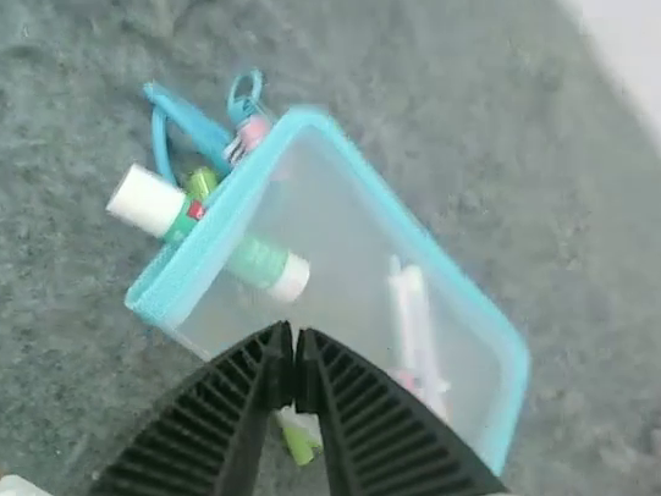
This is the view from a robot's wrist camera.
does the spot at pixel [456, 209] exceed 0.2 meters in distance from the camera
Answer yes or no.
yes

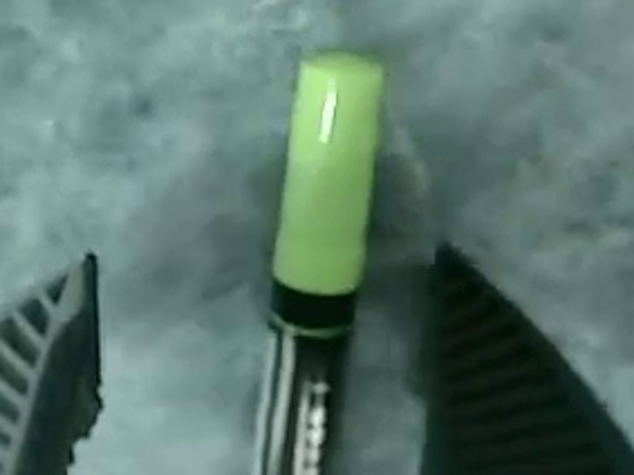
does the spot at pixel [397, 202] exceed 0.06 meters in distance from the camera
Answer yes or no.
yes

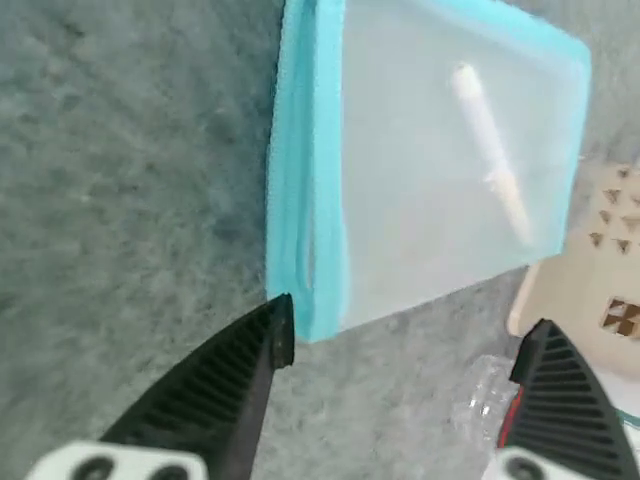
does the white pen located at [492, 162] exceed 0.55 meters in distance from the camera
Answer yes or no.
no

